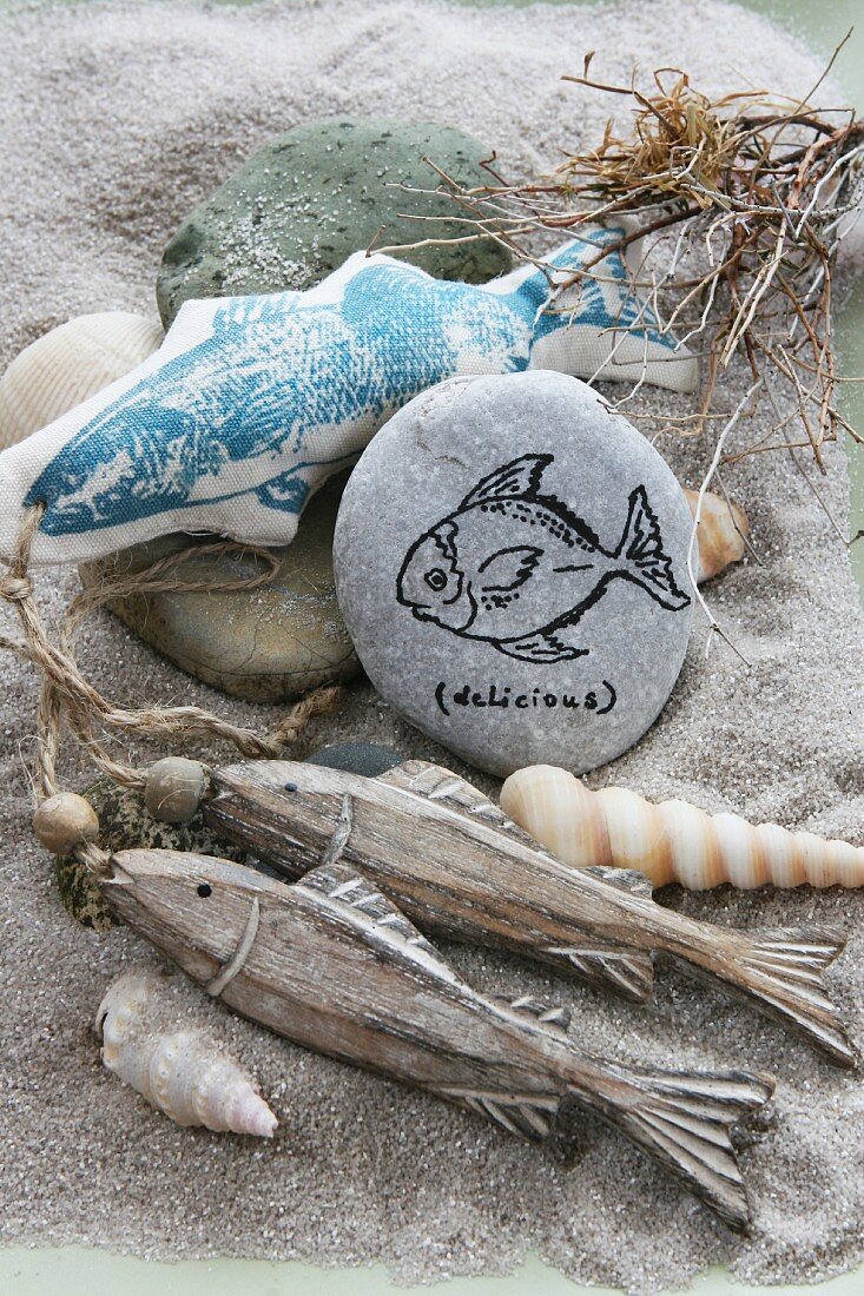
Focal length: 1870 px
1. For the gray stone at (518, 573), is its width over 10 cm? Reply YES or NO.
NO.
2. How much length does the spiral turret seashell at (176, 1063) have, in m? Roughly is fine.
Roughly 0.04 m.
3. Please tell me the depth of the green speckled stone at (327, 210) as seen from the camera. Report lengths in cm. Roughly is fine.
Roughly 45 cm.
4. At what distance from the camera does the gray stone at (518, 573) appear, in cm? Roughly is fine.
Roughly 38 cm.
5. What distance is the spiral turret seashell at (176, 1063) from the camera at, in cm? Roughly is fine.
Roughly 33 cm.
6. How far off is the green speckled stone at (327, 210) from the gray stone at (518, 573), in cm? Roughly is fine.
Roughly 12 cm.
